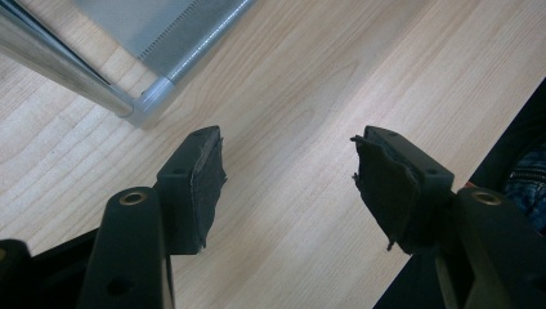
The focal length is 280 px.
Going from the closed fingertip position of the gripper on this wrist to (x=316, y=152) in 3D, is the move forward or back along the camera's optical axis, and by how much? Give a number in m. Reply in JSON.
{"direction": "forward", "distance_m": 0.088}

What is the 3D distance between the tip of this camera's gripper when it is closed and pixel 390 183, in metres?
0.04

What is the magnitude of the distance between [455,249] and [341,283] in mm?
143

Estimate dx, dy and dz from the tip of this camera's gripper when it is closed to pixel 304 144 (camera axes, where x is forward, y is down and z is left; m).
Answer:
(0.087, -0.002, -0.017)

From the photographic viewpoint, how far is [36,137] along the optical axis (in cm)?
16.9

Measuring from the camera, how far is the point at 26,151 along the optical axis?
16.8cm

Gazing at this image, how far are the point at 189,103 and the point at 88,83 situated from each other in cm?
8.2

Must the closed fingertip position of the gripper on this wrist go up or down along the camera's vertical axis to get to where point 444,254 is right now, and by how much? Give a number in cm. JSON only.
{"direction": "down", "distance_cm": 3.1}

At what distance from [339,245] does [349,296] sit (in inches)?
1.48

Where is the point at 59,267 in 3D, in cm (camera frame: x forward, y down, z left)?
(6.5, 2.7, 5.0)

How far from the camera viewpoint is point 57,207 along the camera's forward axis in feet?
0.56

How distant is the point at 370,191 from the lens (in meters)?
0.10

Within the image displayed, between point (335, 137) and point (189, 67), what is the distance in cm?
10.9

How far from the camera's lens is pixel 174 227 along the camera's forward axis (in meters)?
0.08

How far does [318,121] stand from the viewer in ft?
0.65

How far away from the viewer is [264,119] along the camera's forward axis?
191 millimetres

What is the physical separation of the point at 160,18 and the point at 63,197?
5.04 inches

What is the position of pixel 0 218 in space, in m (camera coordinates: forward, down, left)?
(0.165, 0.038, 0.162)

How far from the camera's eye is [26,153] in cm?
16.8

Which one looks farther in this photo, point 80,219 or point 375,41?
point 375,41

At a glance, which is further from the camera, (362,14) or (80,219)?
(362,14)

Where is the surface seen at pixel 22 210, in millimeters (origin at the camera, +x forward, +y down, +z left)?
(167, 34, 151)

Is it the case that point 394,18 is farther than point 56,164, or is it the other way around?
point 394,18

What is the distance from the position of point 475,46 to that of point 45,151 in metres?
0.32

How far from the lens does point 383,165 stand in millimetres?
93
